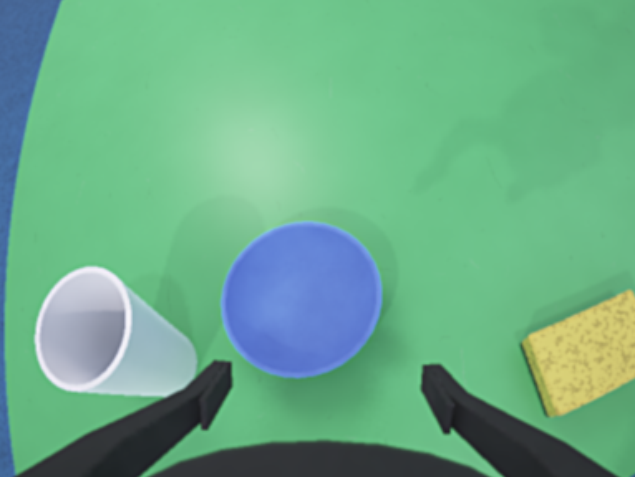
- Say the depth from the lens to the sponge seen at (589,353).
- 22.8 cm
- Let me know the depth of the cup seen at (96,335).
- 26.6 cm
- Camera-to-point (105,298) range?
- 25.7 cm
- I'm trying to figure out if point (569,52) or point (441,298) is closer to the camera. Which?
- point (441,298)
